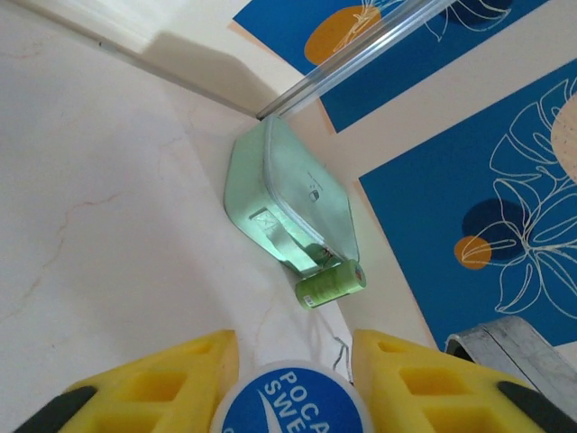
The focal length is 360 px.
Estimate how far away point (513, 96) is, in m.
0.620
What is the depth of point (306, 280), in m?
0.583
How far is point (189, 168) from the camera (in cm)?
50.6
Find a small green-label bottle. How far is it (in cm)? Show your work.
Pixel: (341, 280)
Edge pixels: (297, 299), (363, 271)
Apparent size = sqrt((363 - 297)^2 + (299 - 271)^2) = 72 px
True size: about 11.6 cm
Depth = focal length * true size / apparent size = 360 * 11.6 / 72 = 58.0 cm
